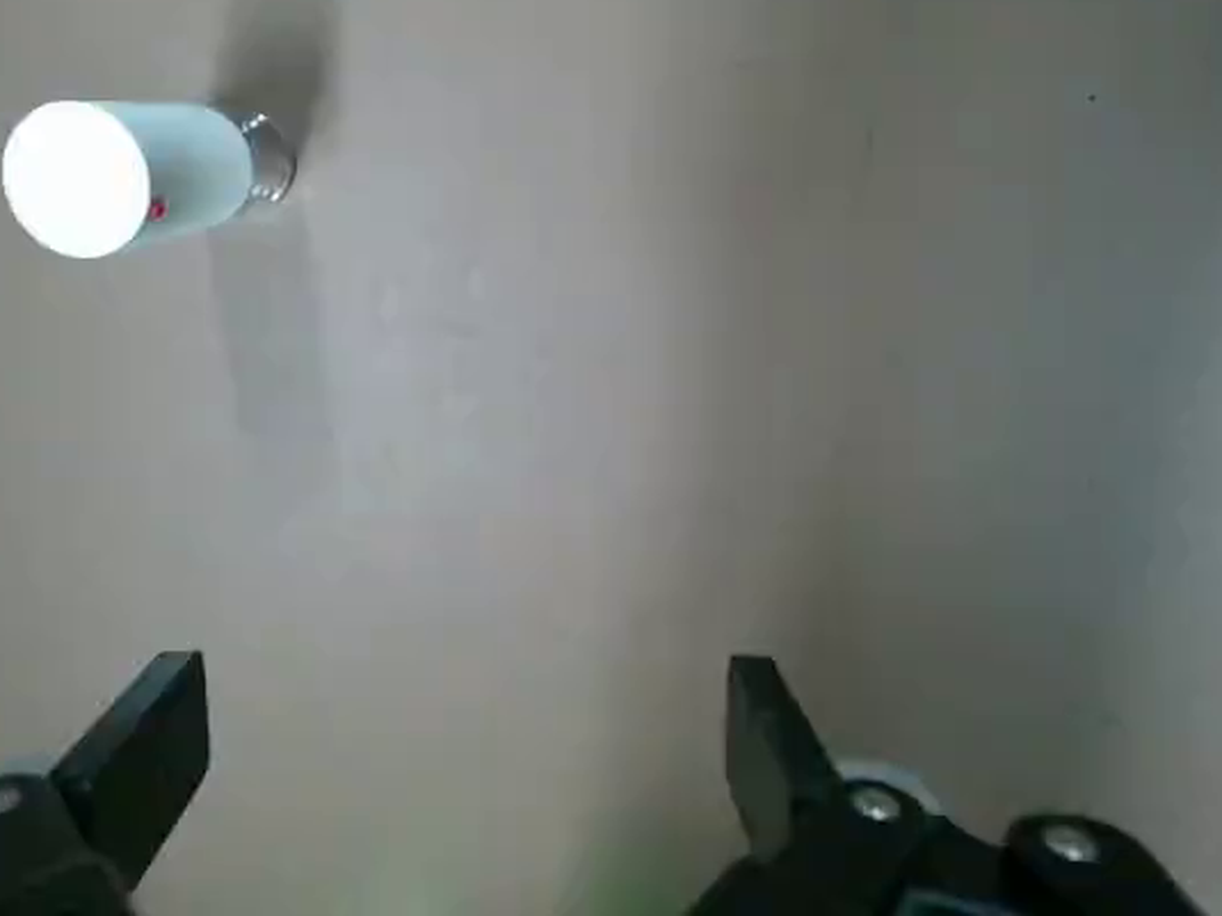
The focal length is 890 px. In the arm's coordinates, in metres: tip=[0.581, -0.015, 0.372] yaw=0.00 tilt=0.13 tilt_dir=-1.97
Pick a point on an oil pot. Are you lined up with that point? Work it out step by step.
Oil pot: pixel (129, 177)
Where the gripper would land: (549, 310)
Gap right in the picture ≈ -0.153 m
Gap up in the picture ≈ 0.081 m
Picture right, in the arm's axes = (cos(yaw), sin(yaw)) = (cos(0.00), sin(0.00)) = (1.000, 0.000)
Picture up, in the arm's axes = (-sin(yaw), cos(yaw)) = (0.000, 1.000)
Move = gap right × picture right + gap up × picture up = -0.153 × (1.000, 0.000) + 0.081 × (0.000, 1.000) = (-0.153, 0.081) m
Goal = tip + move = (0.581, -0.015) + (-0.153, 0.081) = (0.428, 0.066) m
Length of the move = √((-0.153)² + 0.081²) = 0.173 m
Lined up (within 0.02 m)? 0.173 ≥ 0.02, so no
